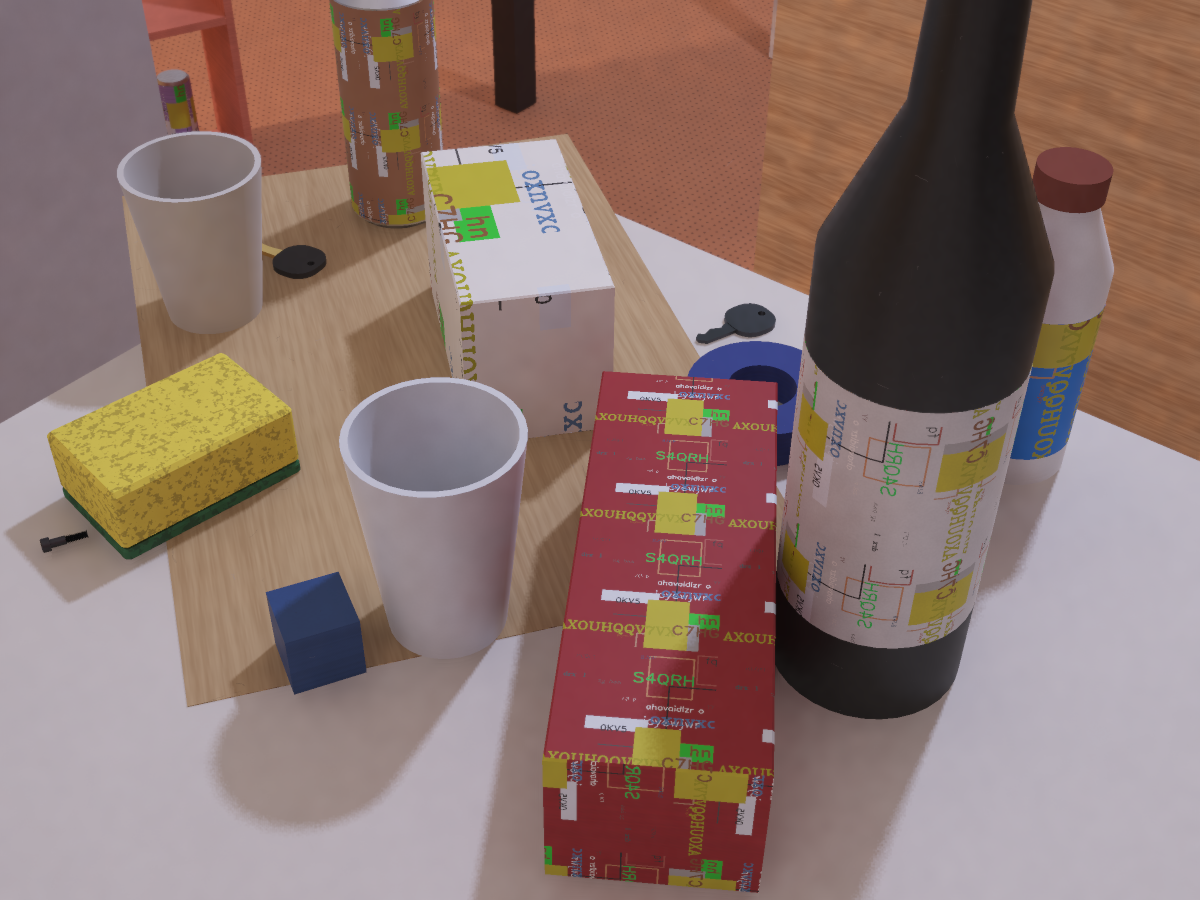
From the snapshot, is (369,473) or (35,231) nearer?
(369,473)

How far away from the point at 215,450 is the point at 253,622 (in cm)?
7.8

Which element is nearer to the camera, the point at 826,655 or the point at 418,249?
the point at 826,655

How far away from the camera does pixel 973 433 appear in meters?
0.490

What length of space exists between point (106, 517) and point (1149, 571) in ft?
1.441

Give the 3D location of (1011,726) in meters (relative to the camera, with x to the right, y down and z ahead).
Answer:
(0.157, 0.105, 0.577)

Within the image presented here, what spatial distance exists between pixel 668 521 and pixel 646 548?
0.056 ft

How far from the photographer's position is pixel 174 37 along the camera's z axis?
9.209 ft

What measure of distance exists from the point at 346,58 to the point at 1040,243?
432mm

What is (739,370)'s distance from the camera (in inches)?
28.13

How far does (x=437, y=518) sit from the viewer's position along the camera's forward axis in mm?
538

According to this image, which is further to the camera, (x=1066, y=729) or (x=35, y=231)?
(x=35, y=231)

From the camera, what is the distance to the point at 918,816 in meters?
0.545

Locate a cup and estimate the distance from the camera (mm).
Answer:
(203, 231), 717 mm

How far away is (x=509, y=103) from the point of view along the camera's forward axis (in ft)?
8.481

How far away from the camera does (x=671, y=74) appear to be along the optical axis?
2.712 metres

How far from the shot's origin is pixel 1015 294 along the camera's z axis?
46.1cm

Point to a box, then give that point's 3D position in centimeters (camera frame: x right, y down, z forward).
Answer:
(519, 280), at (-3.5, -7.4, 66.1)

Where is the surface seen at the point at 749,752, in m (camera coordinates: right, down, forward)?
(0.048, 0.097, 0.485)
